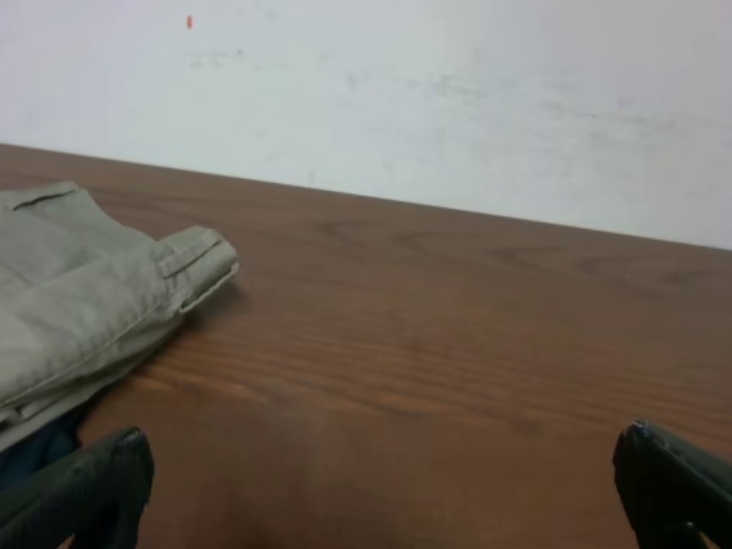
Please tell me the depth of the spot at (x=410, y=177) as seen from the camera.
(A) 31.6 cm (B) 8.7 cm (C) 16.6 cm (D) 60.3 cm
(D) 60.3 cm
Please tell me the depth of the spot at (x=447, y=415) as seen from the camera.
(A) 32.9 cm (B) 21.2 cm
(A) 32.9 cm
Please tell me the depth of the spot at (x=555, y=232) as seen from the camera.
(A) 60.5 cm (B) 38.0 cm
(A) 60.5 cm
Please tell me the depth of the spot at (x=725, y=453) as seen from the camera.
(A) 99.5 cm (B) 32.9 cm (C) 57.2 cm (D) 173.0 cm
(B) 32.9 cm
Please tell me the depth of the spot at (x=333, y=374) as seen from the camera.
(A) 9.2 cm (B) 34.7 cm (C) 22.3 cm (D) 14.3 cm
(B) 34.7 cm
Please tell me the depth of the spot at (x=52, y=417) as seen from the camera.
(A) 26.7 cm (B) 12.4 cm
(A) 26.7 cm
